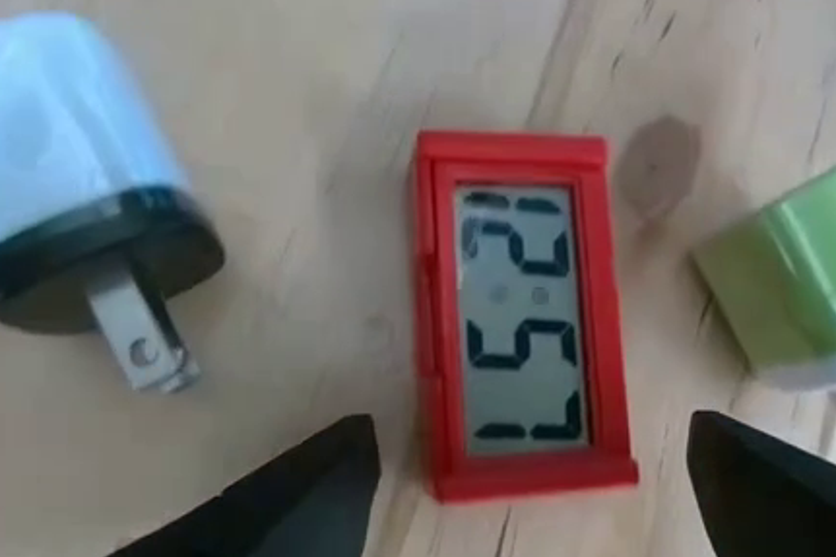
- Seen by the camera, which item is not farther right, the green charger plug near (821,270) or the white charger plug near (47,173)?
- The white charger plug.
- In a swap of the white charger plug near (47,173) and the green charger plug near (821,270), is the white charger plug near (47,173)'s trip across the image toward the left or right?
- Right.
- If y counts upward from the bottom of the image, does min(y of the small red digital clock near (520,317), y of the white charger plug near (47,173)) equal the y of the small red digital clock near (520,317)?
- Yes.
